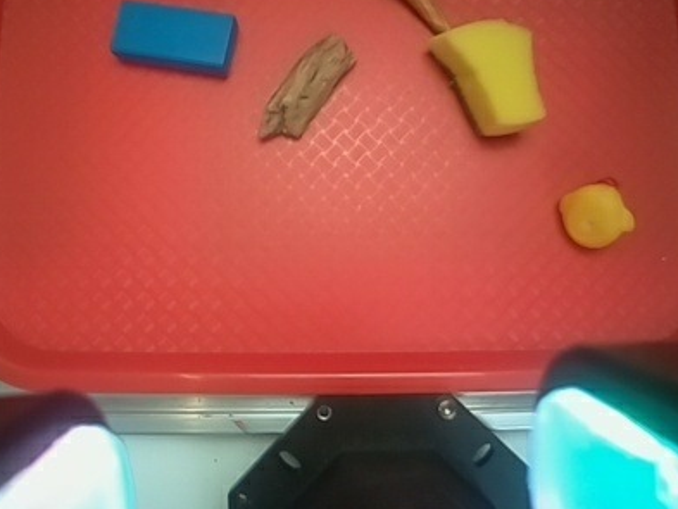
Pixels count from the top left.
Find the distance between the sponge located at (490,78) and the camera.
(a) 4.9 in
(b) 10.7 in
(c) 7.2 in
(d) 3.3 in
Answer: (b) 10.7 in
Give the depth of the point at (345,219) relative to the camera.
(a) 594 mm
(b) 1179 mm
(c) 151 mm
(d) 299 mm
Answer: (d) 299 mm
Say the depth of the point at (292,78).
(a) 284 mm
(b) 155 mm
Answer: (a) 284 mm
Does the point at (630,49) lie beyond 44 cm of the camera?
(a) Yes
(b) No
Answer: (b) No
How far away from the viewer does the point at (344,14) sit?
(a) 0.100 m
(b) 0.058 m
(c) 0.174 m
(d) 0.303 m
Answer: (d) 0.303 m
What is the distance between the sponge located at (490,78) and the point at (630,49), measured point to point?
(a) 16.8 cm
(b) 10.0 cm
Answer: (b) 10.0 cm
